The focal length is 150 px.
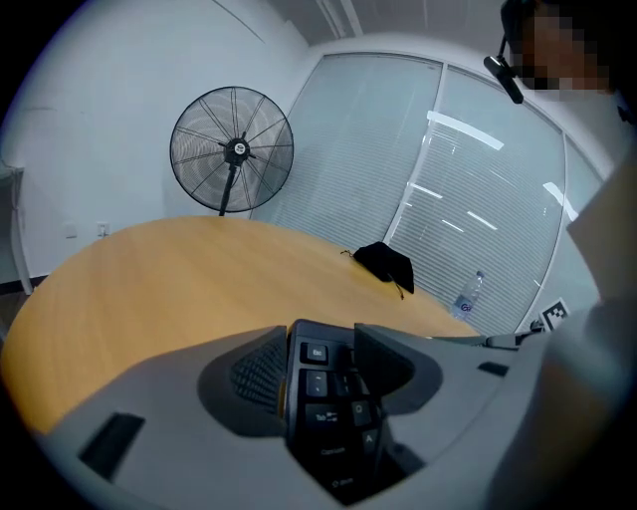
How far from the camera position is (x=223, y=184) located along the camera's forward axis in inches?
28.74

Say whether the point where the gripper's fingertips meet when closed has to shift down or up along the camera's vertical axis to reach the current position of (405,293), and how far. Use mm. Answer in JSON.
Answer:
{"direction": "down", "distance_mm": 76}

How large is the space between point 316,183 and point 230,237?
0.75 meters

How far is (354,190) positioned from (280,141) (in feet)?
1.80

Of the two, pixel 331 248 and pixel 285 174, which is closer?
pixel 331 248

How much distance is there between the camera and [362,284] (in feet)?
1.22

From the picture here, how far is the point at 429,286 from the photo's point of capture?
0.69 meters

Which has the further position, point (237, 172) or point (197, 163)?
point (237, 172)

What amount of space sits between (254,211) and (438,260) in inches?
51.38

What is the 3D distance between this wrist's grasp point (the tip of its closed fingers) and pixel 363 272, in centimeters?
39.1

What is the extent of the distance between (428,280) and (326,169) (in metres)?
0.87

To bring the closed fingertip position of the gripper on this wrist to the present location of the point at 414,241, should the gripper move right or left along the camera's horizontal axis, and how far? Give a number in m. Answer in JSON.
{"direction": "right", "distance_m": 0.494}

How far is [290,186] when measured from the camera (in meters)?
0.98

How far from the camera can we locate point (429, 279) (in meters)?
0.69

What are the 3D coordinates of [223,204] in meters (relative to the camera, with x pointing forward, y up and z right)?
(0.758, 0.289, -0.552)

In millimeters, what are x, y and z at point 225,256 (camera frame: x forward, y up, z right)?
(223, -3, -154)

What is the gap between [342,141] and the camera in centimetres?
79.5

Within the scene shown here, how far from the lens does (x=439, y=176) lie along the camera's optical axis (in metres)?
0.61

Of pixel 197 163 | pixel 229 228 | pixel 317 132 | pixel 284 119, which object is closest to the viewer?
pixel 229 228

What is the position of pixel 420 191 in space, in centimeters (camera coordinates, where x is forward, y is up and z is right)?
(67.0, 33.2, 53.3)

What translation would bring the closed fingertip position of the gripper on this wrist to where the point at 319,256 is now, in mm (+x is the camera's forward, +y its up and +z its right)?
(333, 48, -6)

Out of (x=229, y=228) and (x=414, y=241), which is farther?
(x=414, y=241)

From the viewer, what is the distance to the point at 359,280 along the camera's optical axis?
0.39 metres

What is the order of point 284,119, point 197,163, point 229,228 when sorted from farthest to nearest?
point 284,119
point 197,163
point 229,228

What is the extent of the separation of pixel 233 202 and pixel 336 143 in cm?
73.4

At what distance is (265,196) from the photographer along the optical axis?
2.936ft

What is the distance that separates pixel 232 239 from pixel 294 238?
23.9 centimetres
